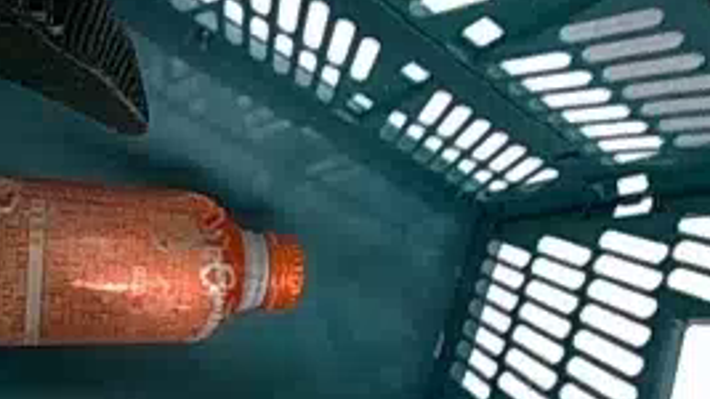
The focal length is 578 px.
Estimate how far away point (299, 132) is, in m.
0.328
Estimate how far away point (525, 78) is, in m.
0.242
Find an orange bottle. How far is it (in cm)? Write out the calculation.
Location: (100, 264)
Edges: (128, 187), (128, 341)
Apparent span = 341 - 187 = 154 px
True span ≈ 6.1 cm
Depth = focal length * true span / apparent span = 578 * 6.1 / 154 = 22.9 cm
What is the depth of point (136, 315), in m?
0.221
